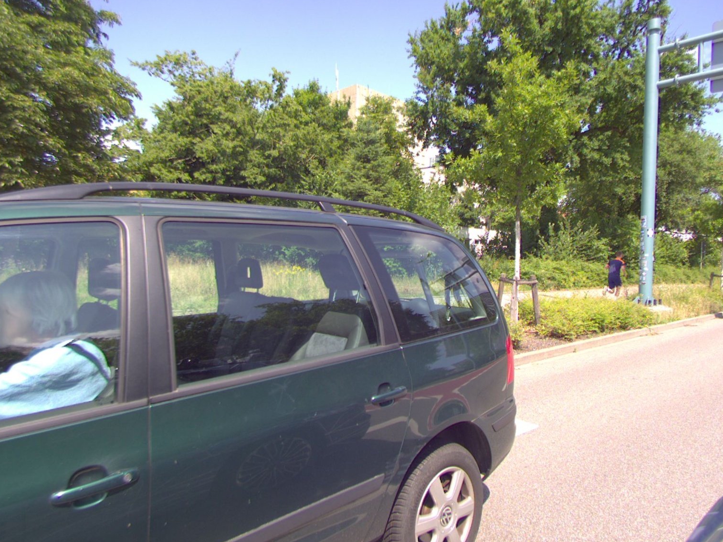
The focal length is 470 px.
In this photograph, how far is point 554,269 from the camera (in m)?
21.4

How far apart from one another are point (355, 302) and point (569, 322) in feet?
21.5

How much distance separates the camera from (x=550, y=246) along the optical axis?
23047 mm

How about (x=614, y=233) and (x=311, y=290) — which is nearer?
(x=311, y=290)

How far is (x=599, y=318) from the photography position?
9.69 m

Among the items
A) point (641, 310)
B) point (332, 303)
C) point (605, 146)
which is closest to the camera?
point (332, 303)

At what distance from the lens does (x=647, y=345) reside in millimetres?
8730

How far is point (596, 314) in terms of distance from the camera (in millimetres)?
9647

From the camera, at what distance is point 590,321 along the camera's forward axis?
9.34 m

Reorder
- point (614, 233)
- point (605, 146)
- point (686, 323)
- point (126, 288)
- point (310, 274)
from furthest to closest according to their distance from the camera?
point (614, 233) > point (605, 146) > point (686, 323) > point (126, 288) > point (310, 274)

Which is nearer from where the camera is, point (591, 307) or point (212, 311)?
point (212, 311)

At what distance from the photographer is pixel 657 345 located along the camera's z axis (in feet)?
28.9

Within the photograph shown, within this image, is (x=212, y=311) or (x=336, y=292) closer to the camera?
(x=212, y=311)

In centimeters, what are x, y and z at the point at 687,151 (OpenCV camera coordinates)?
(2206, -776, 3217)

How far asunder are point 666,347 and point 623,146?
1814 cm

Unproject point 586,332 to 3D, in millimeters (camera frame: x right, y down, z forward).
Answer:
(4464, 1174, 9473)

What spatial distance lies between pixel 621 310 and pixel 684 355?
2.43 metres

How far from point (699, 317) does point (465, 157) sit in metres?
8.71

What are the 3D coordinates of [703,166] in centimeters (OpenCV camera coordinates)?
(2407, -710, 3351)

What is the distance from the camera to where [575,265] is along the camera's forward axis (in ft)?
75.0

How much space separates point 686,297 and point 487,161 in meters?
9.23

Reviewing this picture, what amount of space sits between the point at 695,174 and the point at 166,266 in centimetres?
4023

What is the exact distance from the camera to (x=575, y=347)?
27.1ft
